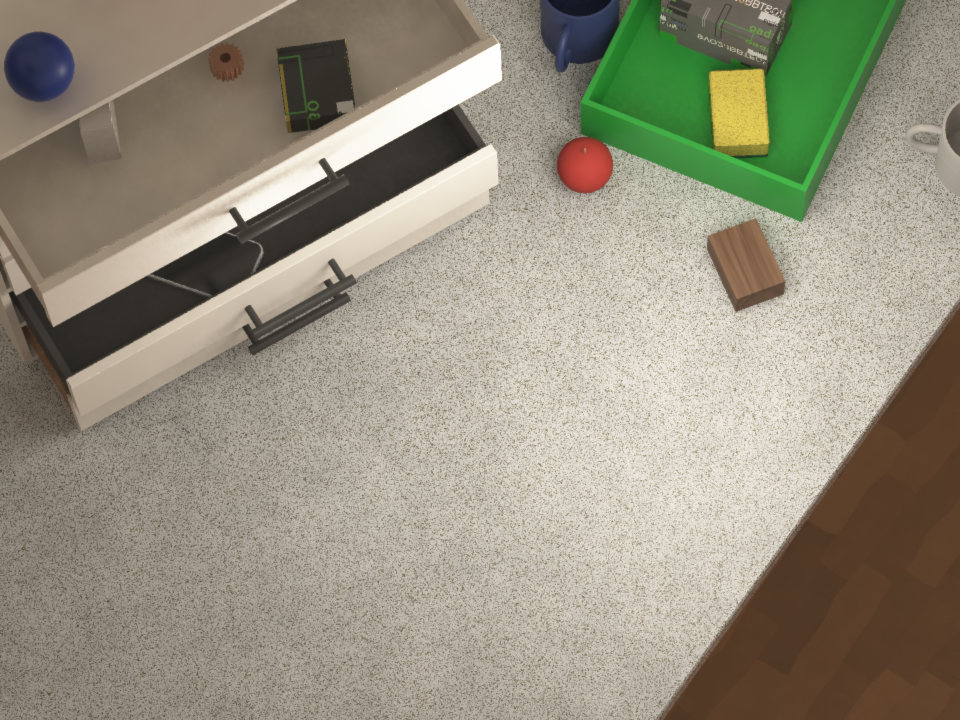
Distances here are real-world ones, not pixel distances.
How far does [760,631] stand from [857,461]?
0.271 meters

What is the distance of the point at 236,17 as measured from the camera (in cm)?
343.0

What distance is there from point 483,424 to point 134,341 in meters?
0.390

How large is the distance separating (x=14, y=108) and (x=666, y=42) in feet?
2.737

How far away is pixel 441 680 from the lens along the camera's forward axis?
3.638m

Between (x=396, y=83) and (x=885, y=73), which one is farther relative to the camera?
(x=885, y=73)

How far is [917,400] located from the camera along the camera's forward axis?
4.737 m

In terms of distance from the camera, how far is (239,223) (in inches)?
133.66

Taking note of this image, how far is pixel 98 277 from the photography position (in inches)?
132.61

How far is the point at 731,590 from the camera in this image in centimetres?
366.7

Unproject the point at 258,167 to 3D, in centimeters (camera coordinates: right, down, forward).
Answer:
(-21.0, -18.2, 337.9)

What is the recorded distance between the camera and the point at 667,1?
384.4 cm

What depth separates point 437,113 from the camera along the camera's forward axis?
3476 mm

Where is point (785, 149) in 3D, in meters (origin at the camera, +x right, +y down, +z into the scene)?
(0.330, -0.228, 3.858)

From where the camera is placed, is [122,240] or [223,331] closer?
[122,240]

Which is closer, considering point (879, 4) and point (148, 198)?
point (148, 198)

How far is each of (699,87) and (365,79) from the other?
1.733 ft

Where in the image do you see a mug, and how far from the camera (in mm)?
(944, 148), 3780 mm
